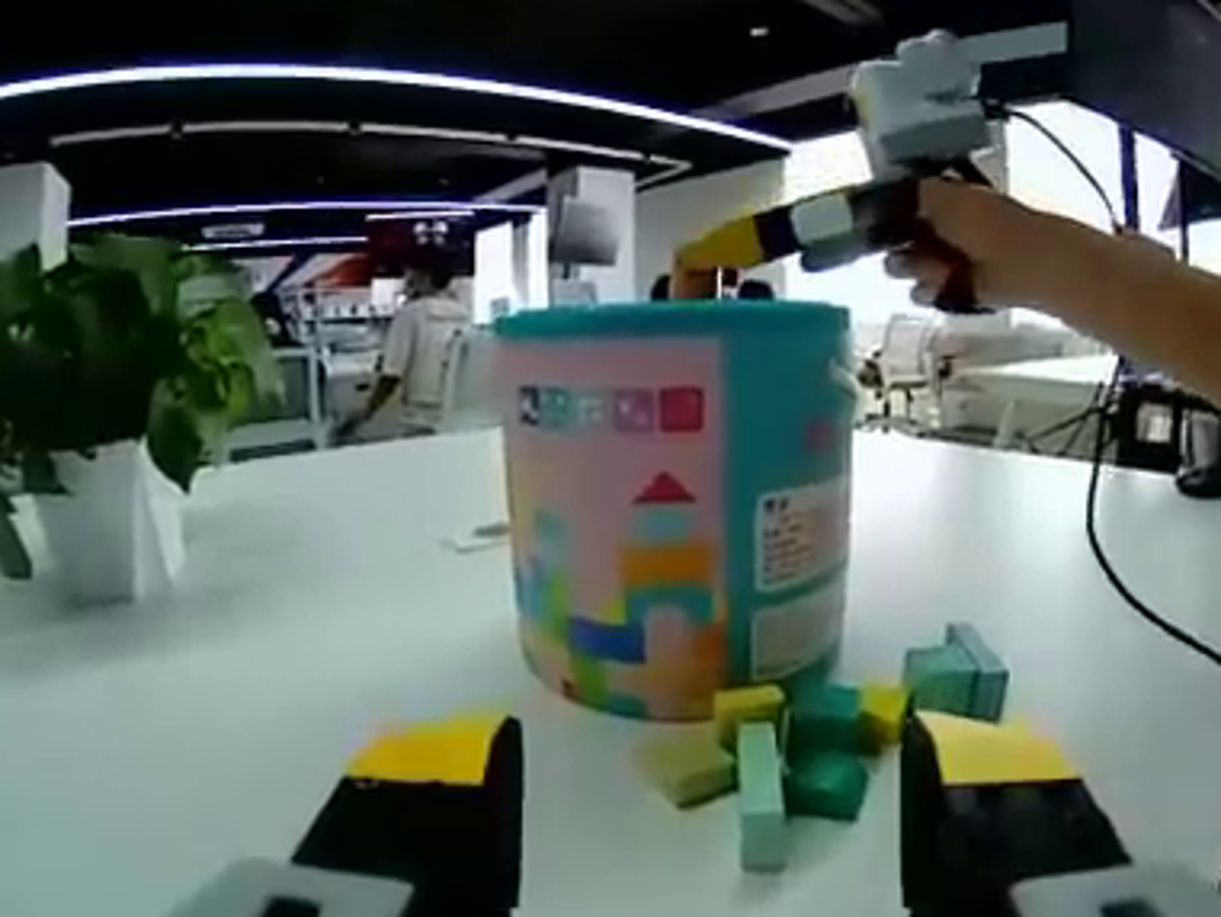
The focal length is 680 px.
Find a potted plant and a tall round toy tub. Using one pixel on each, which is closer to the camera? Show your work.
Potted plant: at (120, 405), depth: about 35.9 cm
Tall round toy tub: at (674, 434), depth: about 29.3 cm
Depths: 29.3 < 35.9
Closer: tall round toy tub
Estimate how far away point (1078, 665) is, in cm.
33.9
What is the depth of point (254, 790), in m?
0.229
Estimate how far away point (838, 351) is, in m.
0.321
